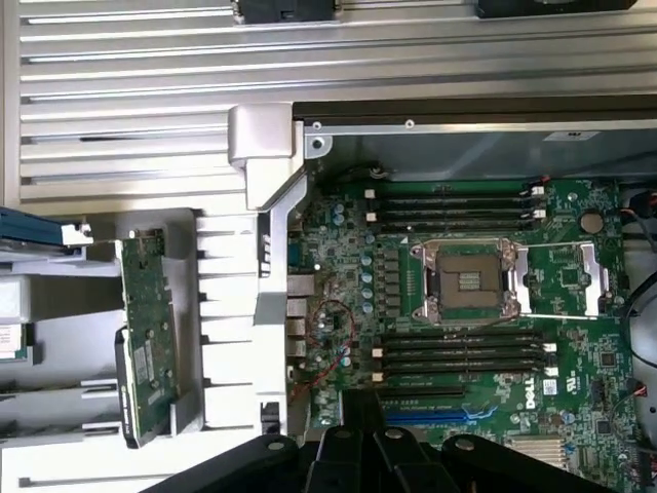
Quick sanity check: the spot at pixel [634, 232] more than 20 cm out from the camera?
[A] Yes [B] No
A
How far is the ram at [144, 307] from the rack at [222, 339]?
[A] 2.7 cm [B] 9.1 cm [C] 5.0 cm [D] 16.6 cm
B
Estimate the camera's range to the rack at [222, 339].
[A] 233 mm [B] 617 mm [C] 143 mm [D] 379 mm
D
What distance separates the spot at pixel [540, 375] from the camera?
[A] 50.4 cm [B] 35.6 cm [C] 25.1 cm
B
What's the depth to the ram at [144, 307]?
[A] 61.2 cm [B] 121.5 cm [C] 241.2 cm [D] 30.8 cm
D
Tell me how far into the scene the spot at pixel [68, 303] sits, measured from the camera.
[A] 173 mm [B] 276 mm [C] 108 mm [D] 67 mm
B
